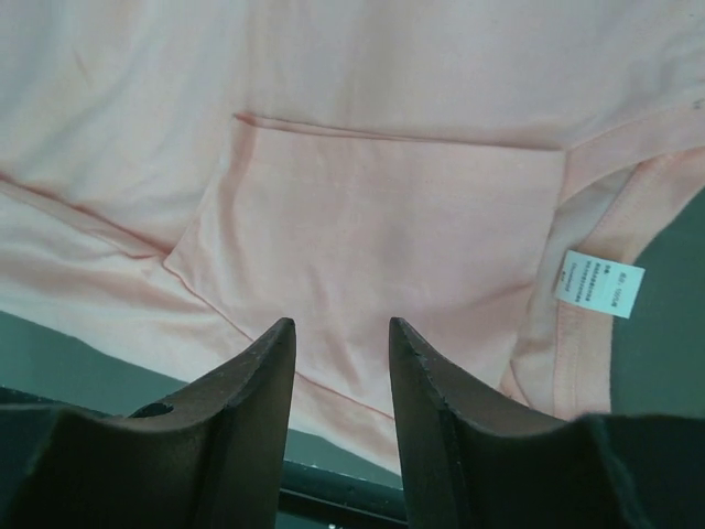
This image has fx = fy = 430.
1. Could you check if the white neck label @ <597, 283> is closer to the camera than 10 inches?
yes
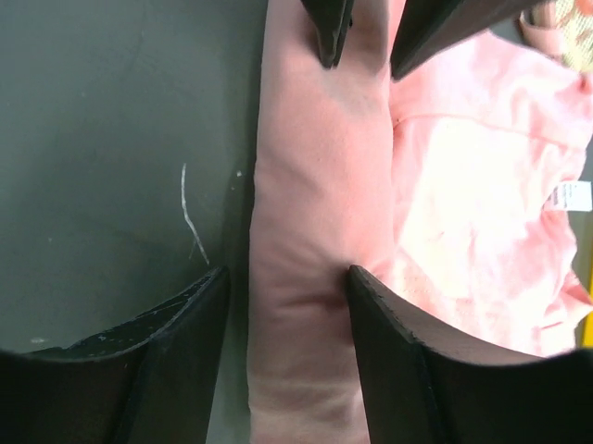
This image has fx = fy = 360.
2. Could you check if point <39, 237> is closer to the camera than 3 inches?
no
